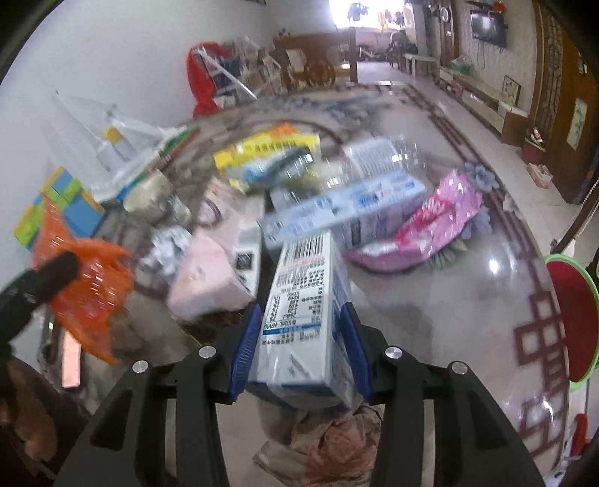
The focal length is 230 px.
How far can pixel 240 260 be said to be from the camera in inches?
7.17

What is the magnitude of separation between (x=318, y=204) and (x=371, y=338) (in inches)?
5.10

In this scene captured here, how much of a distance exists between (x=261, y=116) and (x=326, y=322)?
54.2 centimetres

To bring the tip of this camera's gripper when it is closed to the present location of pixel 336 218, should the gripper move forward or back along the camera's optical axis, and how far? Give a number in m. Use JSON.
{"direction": "forward", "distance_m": 0.049}

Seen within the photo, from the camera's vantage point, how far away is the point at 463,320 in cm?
15.3

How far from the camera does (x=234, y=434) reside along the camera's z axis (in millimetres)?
138

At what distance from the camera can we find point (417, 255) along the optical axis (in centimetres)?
17.2

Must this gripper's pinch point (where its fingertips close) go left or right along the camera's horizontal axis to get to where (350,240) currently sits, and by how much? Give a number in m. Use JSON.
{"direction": "right", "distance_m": 0.042}

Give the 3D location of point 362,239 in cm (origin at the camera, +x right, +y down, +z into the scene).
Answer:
(5.4, -1.1, 19.3)

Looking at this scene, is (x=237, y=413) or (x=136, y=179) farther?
(x=136, y=179)

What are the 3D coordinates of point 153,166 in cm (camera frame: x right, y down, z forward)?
(-33.4, -19.6, 42.2)

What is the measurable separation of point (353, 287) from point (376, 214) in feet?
0.216

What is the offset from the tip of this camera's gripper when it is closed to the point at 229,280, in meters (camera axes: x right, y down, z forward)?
(-0.047, -0.019, 0.015)

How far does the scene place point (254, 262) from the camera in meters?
0.180

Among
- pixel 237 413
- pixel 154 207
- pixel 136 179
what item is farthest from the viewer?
pixel 136 179

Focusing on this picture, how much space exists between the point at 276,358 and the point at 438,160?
33.3 cm

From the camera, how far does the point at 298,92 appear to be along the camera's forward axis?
56.5 cm

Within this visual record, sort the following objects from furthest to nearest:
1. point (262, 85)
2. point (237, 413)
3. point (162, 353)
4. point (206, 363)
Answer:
point (262, 85)
point (162, 353)
point (237, 413)
point (206, 363)

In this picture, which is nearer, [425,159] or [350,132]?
[425,159]

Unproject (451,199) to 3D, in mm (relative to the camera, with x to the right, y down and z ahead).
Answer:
(144, -50, 181)

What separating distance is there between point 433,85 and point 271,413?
437.8cm

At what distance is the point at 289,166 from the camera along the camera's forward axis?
0.726ft

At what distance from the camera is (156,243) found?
0.721ft

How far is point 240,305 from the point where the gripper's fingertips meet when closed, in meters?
0.047

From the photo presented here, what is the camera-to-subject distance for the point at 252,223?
21.2 cm

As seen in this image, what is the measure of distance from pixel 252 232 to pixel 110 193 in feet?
1.535

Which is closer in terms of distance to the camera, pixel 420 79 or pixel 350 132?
pixel 350 132
